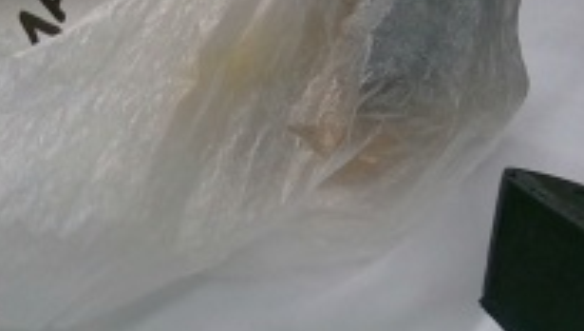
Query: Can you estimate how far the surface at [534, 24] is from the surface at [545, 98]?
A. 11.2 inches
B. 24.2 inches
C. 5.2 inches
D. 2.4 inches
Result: C
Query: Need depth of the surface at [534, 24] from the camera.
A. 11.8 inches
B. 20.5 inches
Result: B
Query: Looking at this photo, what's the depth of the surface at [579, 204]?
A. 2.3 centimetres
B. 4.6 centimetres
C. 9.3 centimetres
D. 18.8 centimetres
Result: C
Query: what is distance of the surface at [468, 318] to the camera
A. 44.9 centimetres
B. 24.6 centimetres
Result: B
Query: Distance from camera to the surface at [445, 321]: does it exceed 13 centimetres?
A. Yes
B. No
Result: A
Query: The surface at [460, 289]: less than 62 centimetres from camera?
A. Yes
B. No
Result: A
